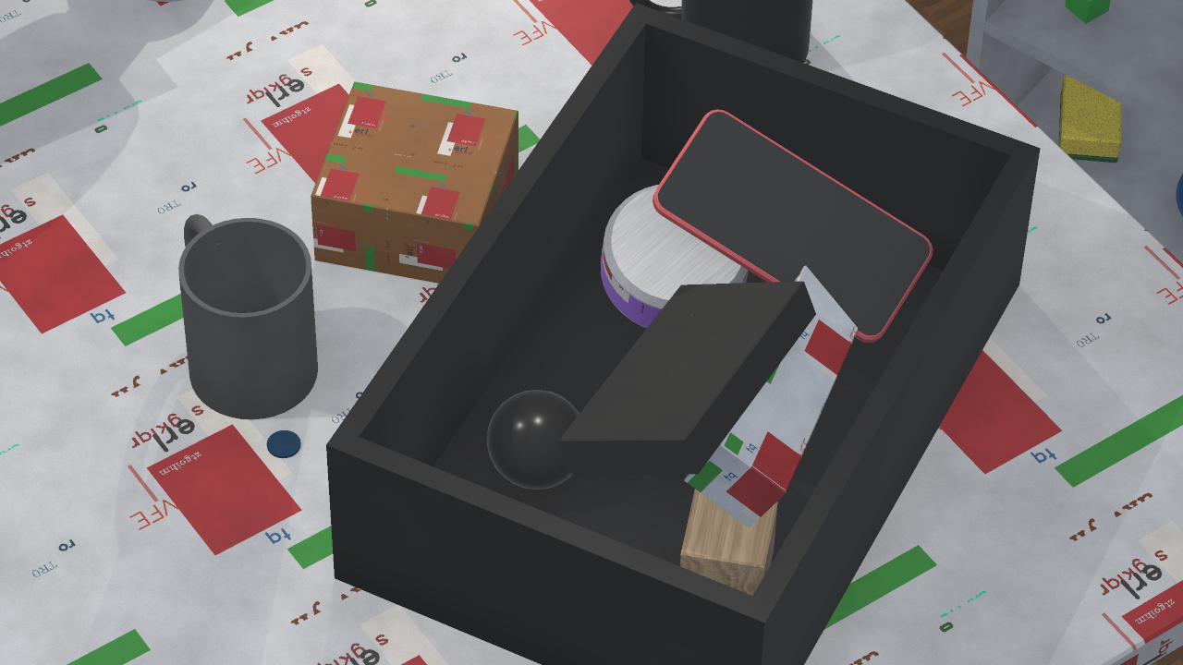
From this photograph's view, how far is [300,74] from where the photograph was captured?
7.831 ft

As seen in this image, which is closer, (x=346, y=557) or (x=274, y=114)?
(x=346, y=557)

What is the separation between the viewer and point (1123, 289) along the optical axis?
2.280 metres

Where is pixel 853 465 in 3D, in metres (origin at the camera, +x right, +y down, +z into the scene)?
(0.141, 0.072, 2.036)

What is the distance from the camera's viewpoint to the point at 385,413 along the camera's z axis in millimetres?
2071

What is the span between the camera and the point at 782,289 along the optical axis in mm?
2099

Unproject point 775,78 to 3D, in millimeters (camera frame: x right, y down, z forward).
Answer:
(109, -150, 2232)

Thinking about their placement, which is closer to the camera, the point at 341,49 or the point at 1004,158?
the point at 1004,158

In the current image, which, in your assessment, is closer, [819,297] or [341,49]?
[819,297]

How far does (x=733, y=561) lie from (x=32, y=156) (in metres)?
0.547

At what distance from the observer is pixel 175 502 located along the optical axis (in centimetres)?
216.4

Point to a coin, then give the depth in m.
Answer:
[283,443], 2.191 m

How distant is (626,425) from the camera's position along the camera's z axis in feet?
6.664

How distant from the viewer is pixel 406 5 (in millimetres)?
2428

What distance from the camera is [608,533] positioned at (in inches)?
84.68

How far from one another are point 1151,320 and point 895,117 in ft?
0.670

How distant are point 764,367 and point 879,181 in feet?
0.759

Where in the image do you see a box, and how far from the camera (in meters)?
(688, 379), 2.050 meters

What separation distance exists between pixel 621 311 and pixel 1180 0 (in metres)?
1.402
